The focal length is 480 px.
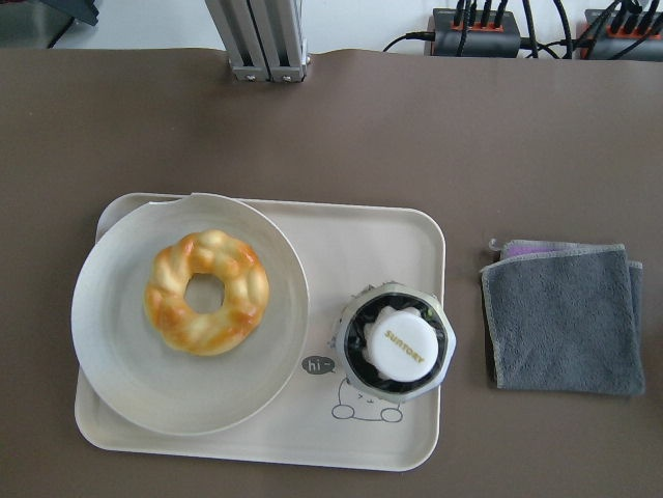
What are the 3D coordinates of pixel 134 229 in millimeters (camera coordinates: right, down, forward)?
(-172, -15, 415)

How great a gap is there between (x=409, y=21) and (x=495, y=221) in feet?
0.927

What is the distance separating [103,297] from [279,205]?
0.563 feet

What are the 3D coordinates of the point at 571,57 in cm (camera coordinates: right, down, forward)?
(24.6, -19.6, 49.3)

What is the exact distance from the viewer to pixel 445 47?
52.5 cm

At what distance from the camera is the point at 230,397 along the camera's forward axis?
404mm

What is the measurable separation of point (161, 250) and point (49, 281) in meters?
0.108

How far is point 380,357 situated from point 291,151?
0.272m

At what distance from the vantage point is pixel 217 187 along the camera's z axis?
1.435ft

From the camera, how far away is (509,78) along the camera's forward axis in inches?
17.47

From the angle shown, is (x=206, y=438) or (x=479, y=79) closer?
(x=206, y=438)

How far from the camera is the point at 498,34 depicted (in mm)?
523

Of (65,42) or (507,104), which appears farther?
(65,42)

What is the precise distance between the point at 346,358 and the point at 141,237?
0.255 metres

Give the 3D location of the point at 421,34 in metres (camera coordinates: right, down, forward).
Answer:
(0.099, -0.239, 0.538)

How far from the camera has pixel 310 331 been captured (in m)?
0.417

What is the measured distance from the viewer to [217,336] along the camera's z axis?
15.38 inches

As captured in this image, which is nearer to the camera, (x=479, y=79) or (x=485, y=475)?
(x=485, y=475)

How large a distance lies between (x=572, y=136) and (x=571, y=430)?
10.12 inches

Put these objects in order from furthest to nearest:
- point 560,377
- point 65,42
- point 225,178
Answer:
point 65,42
point 225,178
point 560,377

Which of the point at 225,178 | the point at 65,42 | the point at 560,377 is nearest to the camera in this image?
the point at 560,377

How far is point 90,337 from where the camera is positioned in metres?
0.404

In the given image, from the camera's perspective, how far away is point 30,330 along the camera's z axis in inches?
16.77
